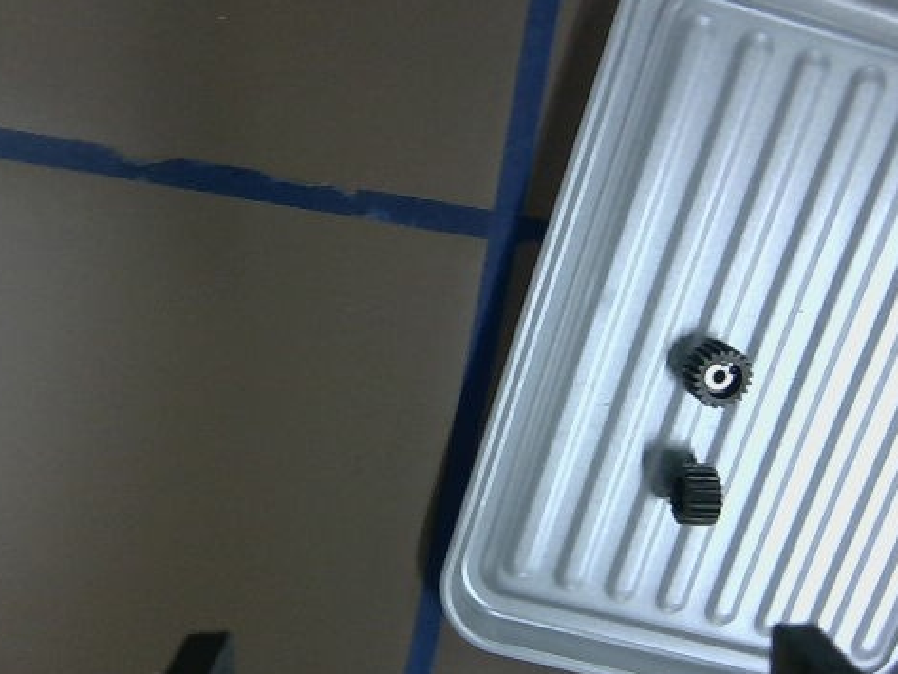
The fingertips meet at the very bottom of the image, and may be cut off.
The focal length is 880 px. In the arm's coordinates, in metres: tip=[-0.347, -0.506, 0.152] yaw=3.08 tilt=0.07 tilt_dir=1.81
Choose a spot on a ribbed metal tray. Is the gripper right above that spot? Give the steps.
Ribbed metal tray: at (800, 177)
Where the gripper would land: (455, 413)
Gap right in the picture ~ 0.117 m
Gap up in the picture ~ 0.080 m
Picture right, in the arm's axes = (cos(yaw), sin(yaw)) = (cos(3.08), sin(3.08)) = (-0.998, 0.062)
Picture up, in the arm's axes = (-sin(yaw), cos(yaw)) = (-0.062, -0.998)
Move = gap right * picture right + gap up * picture up = 0.117 * (-0.998, 0.062) + 0.080 * (-0.062, -0.998) = (-0.122, -0.073) m
New position = tip + move = (-0.347, -0.506) + (-0.122, -0.073) = (-0.469, -0.579) m
Length of the move = sqrt((-0.122)**2 + (-0.073)**2) = 0.142 m
Lined up (within 0.02 m)? 0.142 >= 0.02, so no
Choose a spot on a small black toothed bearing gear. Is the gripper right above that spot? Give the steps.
Small black toothed bearing gear: at (716, 369)
Where the gripper would land: (455, 413)
Gap right in the picture ~ 0.090 m
Gap up in the picture ~ 0.017 m
Picture right, in the arm's axes = (cos(yaw), sin(yaw)) = (cos(3.08), sin(3.08)) = (-0.998, 0.062)
Picture up, in the arm's axes = (-sin(yaw), cos(yaw)) = (-0.062, -0.998)
Move = gap right * picture right + gap up * picture up = 0.090 * (-0.998, 0.062) + 0.017 * (-0.062, -0.998) = (-0.091, -0.011) m
New position = tip + move = (-0.347, -0.506) + (-0.091, -0.011) = (-0.438, -0.517) m
Length of the move = sqrt((-0.091)**2 + (-0.011)**2) = 0.092 m
Lined up (within 0.02 m)? 0.092 >= 0.02, so no
